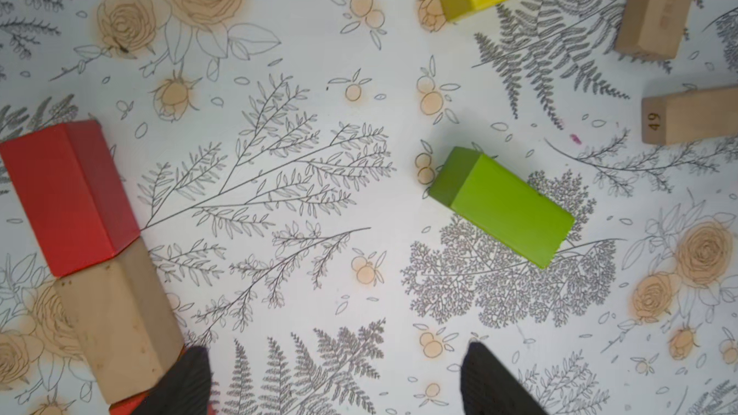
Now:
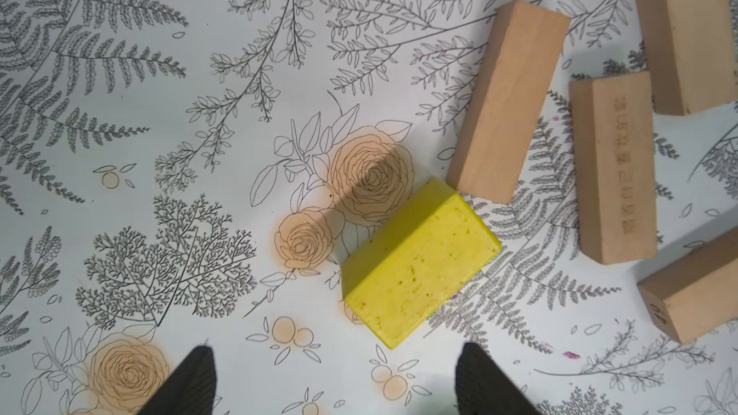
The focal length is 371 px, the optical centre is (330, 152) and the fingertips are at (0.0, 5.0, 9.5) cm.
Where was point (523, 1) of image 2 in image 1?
out of view
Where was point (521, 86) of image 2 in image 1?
out of view
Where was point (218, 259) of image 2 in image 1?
out of view
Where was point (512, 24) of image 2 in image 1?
out of view
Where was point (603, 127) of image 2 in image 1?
out of view
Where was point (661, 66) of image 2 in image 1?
out of view
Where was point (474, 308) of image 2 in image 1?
[519, 60]
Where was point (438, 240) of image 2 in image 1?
out of view
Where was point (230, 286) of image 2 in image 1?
out of view
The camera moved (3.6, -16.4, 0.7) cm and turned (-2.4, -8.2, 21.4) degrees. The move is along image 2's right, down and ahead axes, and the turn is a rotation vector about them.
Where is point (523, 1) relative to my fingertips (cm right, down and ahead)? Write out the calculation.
In image 1: out of view, so can't triangulate
Depth by eye ~ 14.6 cm
Right of the camera ~ 7.6 cm
Down from the camera ~ -5.6 cm
From the fingertips = (right, down, depth) - fingertips = (7.6, -5.6, 14.6) - (0.0, 5.0, 9.5) = (7.6, -10.6, 5.1) cm
Between the fingers? no
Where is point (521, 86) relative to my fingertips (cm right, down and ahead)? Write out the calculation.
In image 1: out of view, so can't triangulate
Depth by eye ~ 15.0 cm
Right of the camera ~ 7.7 cm
Down from the camera ~ -2.5 cm
From the fingertips = (right, down, depth) - fingertips = (7.7, -2.5, 15.0) - (0.0, 5.0, 9.5) = (7.7, -7.5, 5.5) cm
Between the fingers? no
